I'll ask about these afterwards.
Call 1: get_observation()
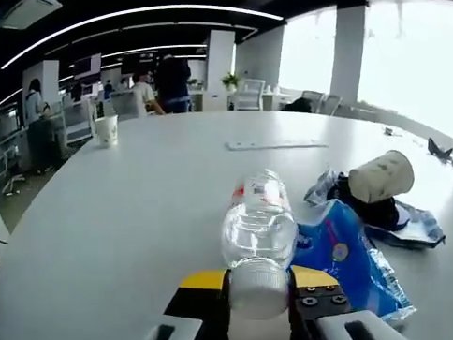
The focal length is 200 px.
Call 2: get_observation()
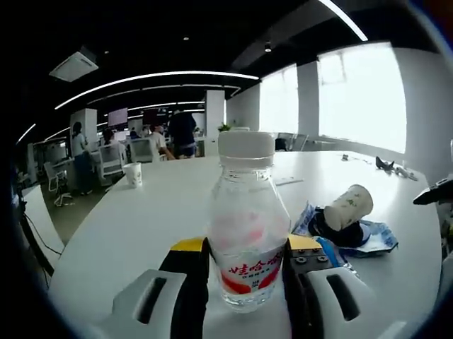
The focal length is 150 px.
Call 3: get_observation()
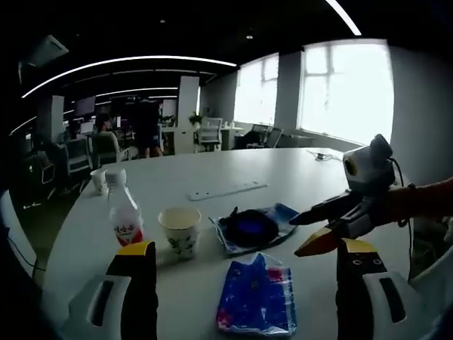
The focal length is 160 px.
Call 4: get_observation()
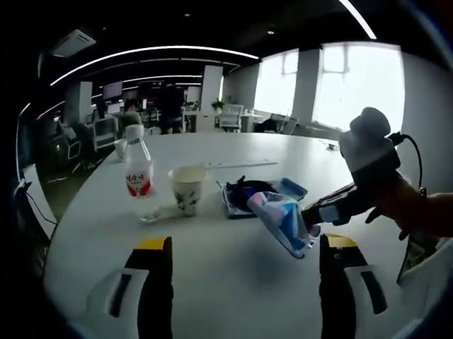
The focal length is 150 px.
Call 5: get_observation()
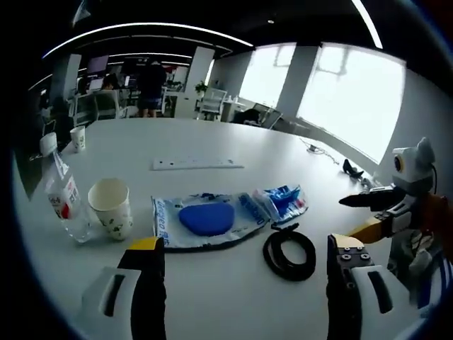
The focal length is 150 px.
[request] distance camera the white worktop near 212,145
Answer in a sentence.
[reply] The camera depth at the white worktop near 212,145 is 58.5 centimeters.
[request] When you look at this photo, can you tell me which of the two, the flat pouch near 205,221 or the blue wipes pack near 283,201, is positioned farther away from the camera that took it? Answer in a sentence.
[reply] From the camera's viewpoint, the farther of the flat pouch near 205,221 and the blue wipes pack near 283,201 is the blue wipes pack.
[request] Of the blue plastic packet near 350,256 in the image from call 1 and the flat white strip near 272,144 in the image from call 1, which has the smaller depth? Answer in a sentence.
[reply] Of the two, the blue plastic packet near 350,256 in the image from call 1 and the flat white strip near 272,144 in the image from call 1, the one nearest the camera is the blue plastic packet.
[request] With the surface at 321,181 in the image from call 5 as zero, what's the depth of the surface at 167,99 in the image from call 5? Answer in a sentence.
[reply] From the viewpoint, the surface at 167,99 in the image from call 5 is farther than the surface at 321,181 in the image from call 5 by approximately 191.7 centimeters.
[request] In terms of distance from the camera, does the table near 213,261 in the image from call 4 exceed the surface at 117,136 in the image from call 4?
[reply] no
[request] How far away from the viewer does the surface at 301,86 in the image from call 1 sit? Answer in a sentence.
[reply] The estimated depth of the surface at 301,86 in the image from call 1 from the camera is 348.1 centimeters.
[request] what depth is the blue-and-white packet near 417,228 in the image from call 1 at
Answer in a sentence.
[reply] The distance between the lens and the blue-and-white packet near 417,228 in the image from call 1 is 17.1 centimeters.
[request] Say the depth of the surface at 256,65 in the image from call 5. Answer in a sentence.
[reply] Along the camera's viewing axis, the surface at 256,65 in the image from call 5 is 336.1 centimeters out.
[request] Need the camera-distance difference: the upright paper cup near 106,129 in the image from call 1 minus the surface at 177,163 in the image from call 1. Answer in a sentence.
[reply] Compared with the surface at 177,163 in the image from call 1, the upright paper cup near 106,129 in the image from call 1 is farther from the lens by 9.4 centimeters.
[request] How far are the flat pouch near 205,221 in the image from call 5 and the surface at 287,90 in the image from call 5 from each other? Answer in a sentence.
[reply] Going straight from the flat pouch near 205,221 in the image from call 5 to the surface at 287,90 in the image from call 5 covers 317.4 centimeters.
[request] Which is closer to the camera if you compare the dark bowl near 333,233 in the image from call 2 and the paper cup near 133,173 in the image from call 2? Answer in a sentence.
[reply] Looking at the dark bowl near 333,233 in the image from call 2 and the paper cup near 133,173 in the image from call 2, what sits nearer the lens is the dark bowl.
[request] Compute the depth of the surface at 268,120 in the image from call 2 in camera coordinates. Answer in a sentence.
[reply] Measured from the camera, the surface at 268,120 in the image from call 2 is 406.2 centimeters away.
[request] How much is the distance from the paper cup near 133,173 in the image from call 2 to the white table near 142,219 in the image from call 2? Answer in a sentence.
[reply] The Euclidean distance from the paper cup near 133,173 in the image from call 2 to the white table near 142,219 in the image from call 2 measures 24.0 centimeters.
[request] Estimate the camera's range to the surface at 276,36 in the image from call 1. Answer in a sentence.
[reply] The surface at 276,36 in the image from call 1 sits 395.6 centimeters from the camera.
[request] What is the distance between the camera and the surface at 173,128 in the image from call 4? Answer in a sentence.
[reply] The camera is separated from the surface at 173,128 in the image from call 4 by 230.0 centimeters.
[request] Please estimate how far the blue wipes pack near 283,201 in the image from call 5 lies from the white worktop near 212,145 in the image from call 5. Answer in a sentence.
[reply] In the real scene, the blue wipes pack near 283,201 in the image from call 5 and the white worktop near 212,145 in the image from call 5 are separated by 36.6 centimeters, point to point.
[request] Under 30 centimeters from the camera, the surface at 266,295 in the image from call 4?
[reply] yes
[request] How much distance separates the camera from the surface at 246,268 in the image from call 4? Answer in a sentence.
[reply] In camera coordinates, the surface at 246,268 in the image from call 4 has a depth of 18.8 centimeters.
